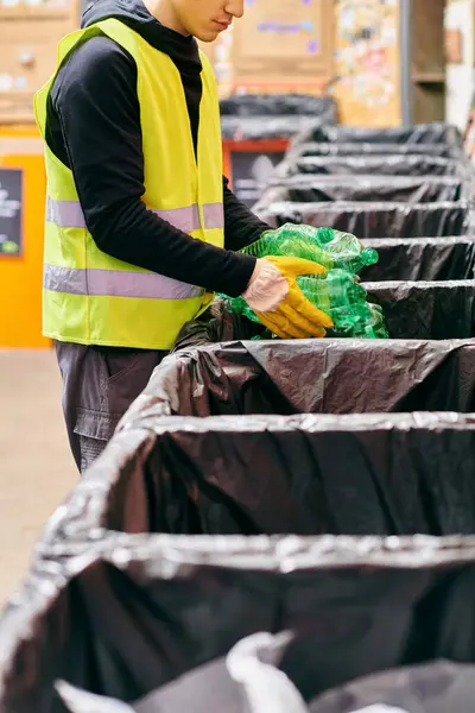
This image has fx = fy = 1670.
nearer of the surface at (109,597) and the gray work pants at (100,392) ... the surface at (109,597)
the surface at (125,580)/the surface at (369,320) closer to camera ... the surface at (125,580)
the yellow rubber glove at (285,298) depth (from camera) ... 11.0 ft
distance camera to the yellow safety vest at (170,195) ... 11.3 ft
